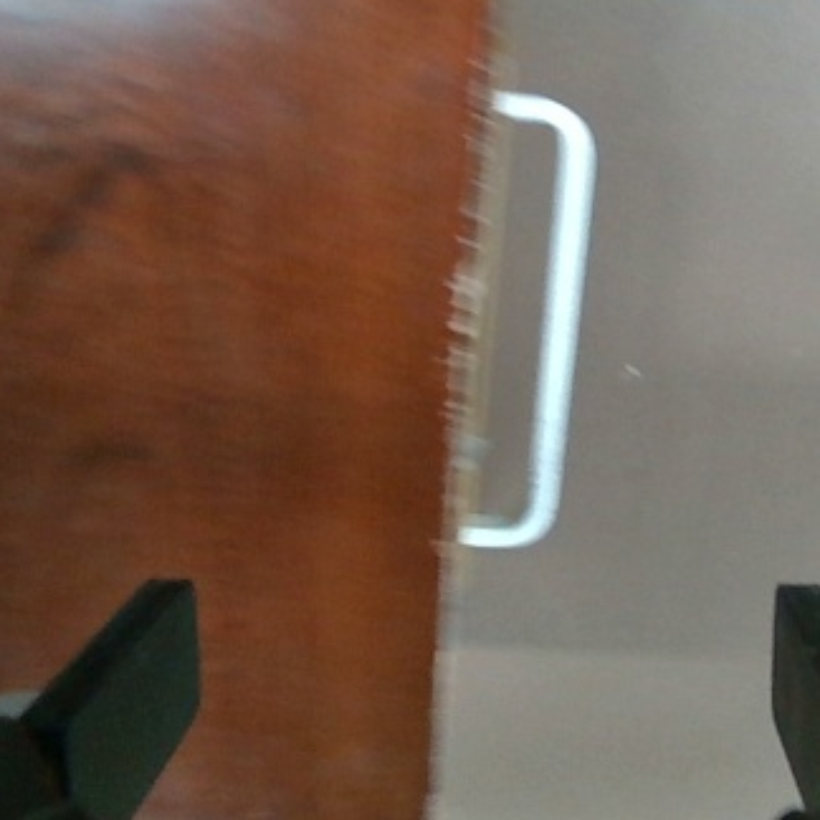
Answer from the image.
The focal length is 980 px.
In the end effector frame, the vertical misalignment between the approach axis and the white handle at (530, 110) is 11.1 centimeters up.
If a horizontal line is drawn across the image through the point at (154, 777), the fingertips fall above it.
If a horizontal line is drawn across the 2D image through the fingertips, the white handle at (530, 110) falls above it.
